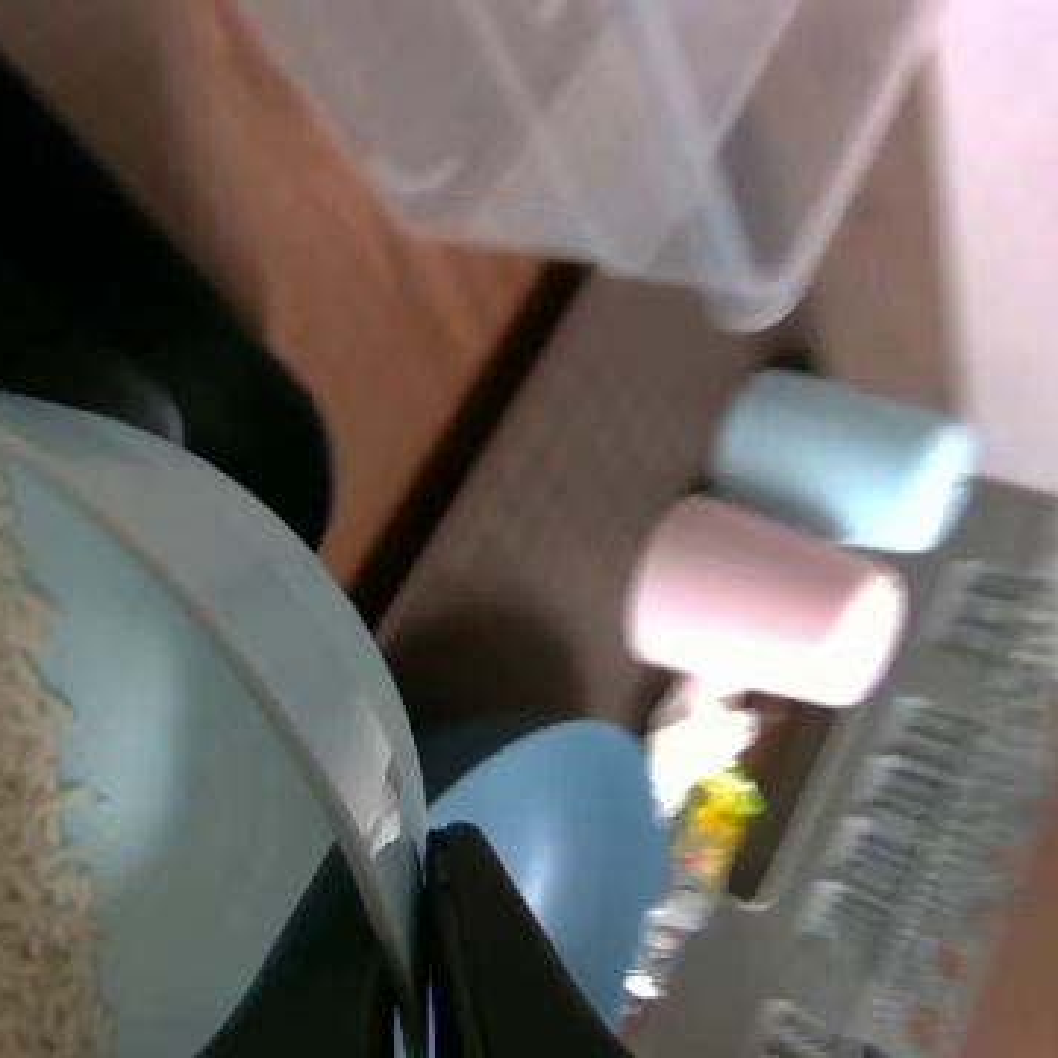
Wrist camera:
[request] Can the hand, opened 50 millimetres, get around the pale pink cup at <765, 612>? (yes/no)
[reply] No
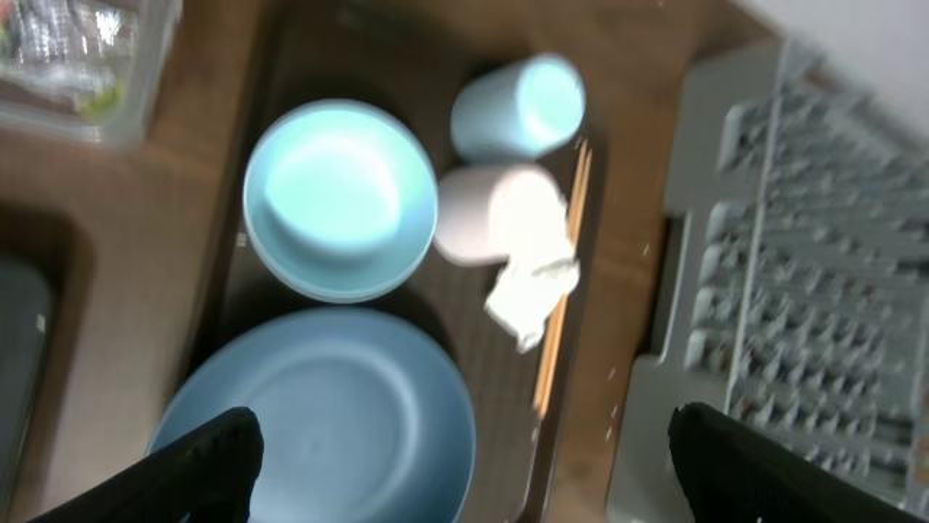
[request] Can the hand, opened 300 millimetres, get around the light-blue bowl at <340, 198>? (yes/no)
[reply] Yes
